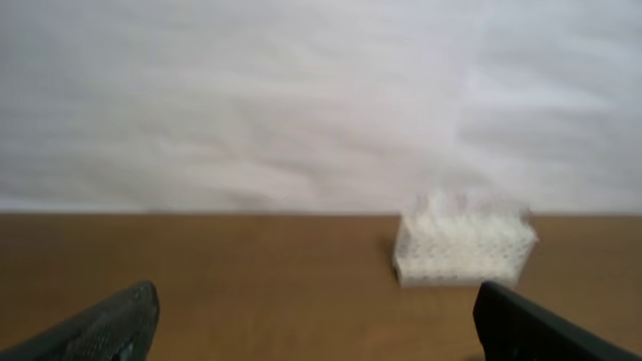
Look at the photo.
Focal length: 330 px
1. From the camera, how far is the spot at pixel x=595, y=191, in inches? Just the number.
25.4
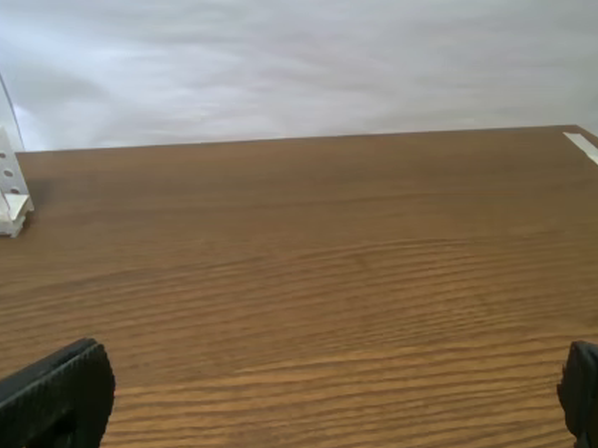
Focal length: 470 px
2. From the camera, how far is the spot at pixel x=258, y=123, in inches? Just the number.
24.2
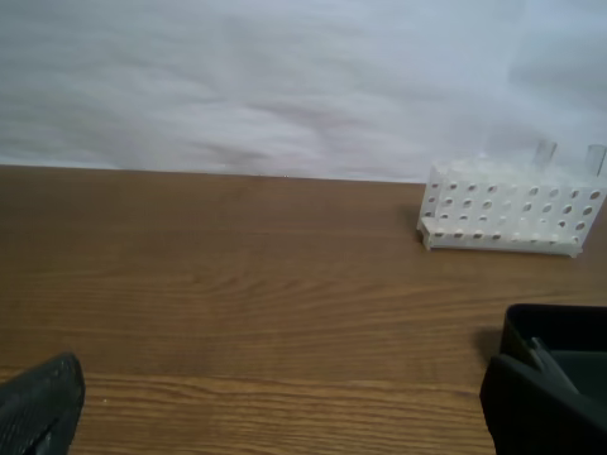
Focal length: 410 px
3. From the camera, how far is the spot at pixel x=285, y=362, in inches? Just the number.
12.7
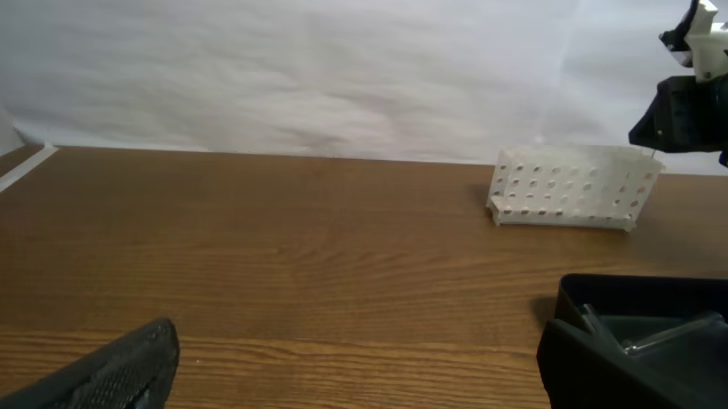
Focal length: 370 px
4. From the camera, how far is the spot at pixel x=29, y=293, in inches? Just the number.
13.1
